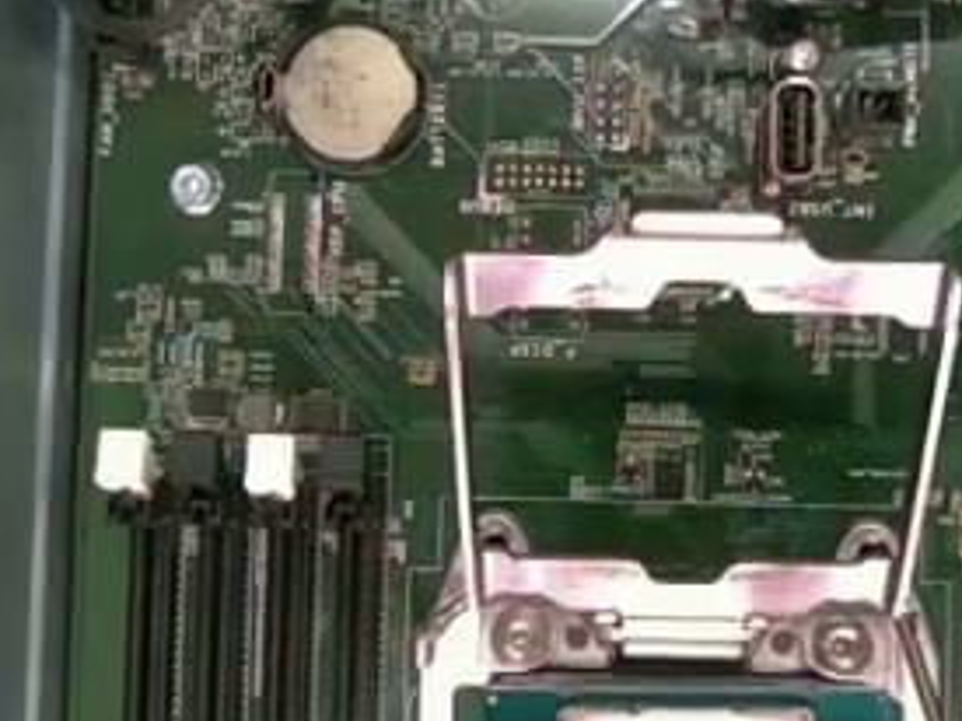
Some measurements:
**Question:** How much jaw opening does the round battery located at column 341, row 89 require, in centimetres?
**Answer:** 2.3

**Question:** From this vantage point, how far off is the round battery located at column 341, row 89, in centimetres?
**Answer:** 20.3

